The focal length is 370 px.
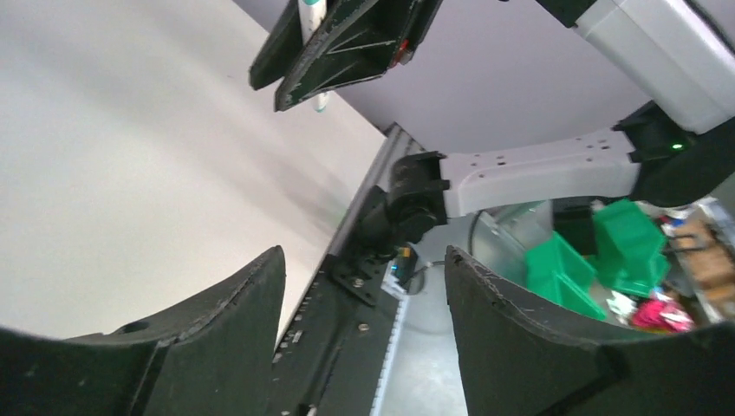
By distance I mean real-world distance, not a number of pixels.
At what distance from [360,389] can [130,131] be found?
0.365 metres

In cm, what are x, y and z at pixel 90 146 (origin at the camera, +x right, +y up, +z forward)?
(-26.7, 6.0, 35.3)

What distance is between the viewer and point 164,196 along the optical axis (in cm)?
37.4

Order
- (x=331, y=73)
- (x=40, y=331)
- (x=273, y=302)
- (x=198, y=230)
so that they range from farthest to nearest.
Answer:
(x=198, y=230) → (x=40, y=331) → (x=331, y=73) → (x=273, y=302)

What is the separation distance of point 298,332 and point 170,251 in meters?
0.148

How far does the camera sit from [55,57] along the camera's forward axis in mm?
378

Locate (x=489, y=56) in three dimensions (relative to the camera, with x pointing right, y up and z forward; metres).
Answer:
(0.206, 0.263, 0.638)

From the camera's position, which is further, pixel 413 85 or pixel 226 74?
pixel 413 85

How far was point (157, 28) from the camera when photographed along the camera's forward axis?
0.486 meters

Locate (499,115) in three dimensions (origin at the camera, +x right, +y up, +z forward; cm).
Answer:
(24.4, 17.6, 69.4)

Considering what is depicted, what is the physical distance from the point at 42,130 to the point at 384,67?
32.3cm

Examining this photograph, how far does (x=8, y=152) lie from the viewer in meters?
0.309

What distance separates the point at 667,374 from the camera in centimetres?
4.2

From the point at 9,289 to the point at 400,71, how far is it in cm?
61.4

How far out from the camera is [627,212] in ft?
2.745

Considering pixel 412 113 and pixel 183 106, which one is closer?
pixel 183 106

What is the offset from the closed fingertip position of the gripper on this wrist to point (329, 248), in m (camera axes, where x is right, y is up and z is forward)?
(-0.049, -0.031, 0.327)

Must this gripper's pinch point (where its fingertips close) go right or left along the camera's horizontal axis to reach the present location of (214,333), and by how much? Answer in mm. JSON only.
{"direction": "left", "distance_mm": 32}

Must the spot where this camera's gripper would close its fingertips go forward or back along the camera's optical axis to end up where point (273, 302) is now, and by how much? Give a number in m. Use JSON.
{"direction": "back", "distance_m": 0.022}

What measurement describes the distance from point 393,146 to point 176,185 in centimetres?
40.8

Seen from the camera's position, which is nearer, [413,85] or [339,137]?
[339,137]

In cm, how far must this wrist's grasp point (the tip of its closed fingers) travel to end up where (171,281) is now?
26.2

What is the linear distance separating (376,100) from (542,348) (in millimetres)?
712

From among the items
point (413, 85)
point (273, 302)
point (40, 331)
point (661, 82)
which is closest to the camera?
point (273, 302)

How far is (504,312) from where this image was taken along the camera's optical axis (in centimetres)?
8.4

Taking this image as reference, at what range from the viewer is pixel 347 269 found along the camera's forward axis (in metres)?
0.464

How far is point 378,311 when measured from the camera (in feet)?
1.525
